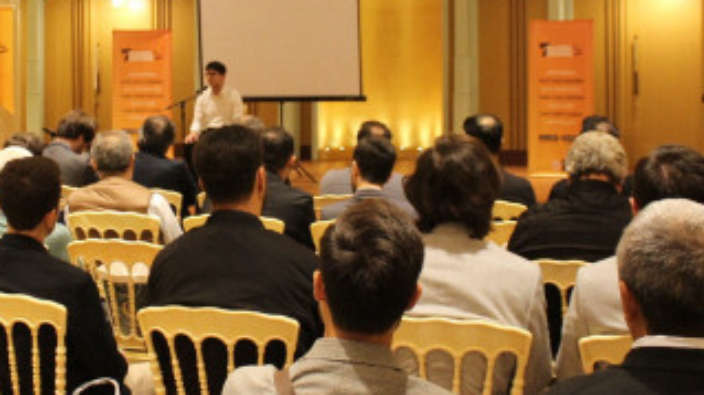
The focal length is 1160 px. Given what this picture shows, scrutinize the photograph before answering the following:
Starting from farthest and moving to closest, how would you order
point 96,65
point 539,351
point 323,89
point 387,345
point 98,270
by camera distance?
point 96,65, point 323,89, point 98,270, point 539,351, point 387,345

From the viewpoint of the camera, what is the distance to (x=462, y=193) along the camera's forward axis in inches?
136

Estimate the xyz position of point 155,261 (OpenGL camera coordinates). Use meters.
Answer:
(-0.60, -0.20, -3.53)

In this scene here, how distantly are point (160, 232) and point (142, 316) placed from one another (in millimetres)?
2190

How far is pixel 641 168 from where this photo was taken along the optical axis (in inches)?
159

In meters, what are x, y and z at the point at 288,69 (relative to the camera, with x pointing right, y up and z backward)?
(-0.74, 1.48, -13.40)

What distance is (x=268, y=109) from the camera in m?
15.7

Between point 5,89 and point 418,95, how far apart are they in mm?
5620

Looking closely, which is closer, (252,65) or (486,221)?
(486,221)

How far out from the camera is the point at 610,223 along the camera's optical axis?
4221 mm

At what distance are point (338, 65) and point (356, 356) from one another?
1115 centimetres

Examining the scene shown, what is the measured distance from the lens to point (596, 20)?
1445 cm

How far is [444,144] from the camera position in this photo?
12.0 feet

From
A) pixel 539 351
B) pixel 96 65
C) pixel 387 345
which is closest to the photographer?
pixel 387 345

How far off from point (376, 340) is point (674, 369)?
0.54 meters

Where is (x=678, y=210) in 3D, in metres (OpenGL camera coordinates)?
(0.64, -0.02, -2.38)

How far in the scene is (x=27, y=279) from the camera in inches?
129

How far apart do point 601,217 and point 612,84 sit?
34.9 ft

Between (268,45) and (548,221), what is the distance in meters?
9.46

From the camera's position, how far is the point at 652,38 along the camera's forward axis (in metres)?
14.3

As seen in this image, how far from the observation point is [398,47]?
16123 millimetres

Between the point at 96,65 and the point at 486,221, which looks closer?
the point at 486,221

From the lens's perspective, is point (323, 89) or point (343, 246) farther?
point (323, 89)
